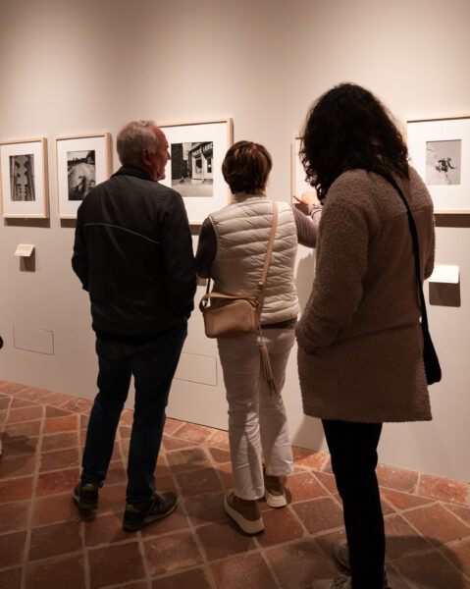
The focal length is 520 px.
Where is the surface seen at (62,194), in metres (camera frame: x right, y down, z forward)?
(-1.44, -0.83, 4.36)

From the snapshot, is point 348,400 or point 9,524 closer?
point 348,400

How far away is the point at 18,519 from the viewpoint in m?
2.76

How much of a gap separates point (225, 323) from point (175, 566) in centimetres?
114

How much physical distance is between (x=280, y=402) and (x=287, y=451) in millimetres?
292

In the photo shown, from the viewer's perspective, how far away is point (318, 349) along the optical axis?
174cm

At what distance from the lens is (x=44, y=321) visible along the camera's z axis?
15.3ft

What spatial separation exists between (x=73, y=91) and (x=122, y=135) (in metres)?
2.08

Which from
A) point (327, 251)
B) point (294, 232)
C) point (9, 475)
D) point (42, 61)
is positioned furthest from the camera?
point (42, 61)

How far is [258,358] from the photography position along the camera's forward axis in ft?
8.37

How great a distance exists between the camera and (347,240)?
1548mm

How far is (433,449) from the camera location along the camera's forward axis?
319cm

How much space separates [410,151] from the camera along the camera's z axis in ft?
9.82

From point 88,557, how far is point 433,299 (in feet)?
7.57

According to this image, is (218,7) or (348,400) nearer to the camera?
(348,400)

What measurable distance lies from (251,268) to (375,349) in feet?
2.99

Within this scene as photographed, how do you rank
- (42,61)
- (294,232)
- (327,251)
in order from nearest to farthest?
(327,251), (294,232), (42,61)

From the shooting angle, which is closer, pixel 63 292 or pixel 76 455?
pixel 76 455

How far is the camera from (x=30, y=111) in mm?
4434

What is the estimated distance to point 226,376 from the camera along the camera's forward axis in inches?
103

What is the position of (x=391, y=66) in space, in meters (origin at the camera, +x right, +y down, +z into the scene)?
(0.90, -1.30, 2.98)

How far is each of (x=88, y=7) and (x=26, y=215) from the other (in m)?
1.77

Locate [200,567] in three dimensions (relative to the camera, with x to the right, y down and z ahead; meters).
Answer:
(-0.16, 1.26, 2.40)
